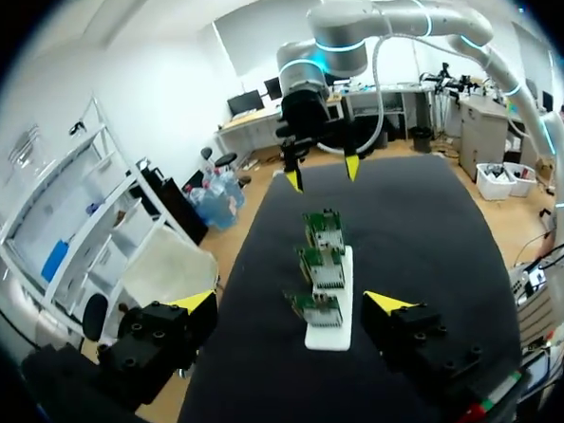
distance camera to pixel (187,115) - 220 centimeters
pixel (232,123) observed depth - 267 centimeters
straight-line distance pixel (315,364) to pixel (405,124) - 277 centimeters
